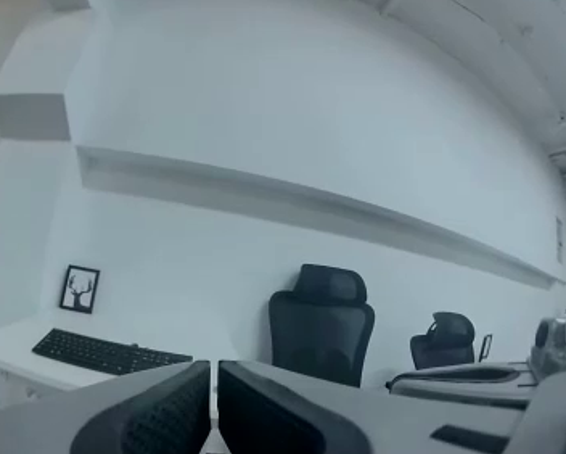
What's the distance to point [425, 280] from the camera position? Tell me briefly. I'd say 1516 mm.
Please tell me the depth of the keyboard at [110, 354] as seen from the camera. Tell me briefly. It's roughly 488 mm from the lens.
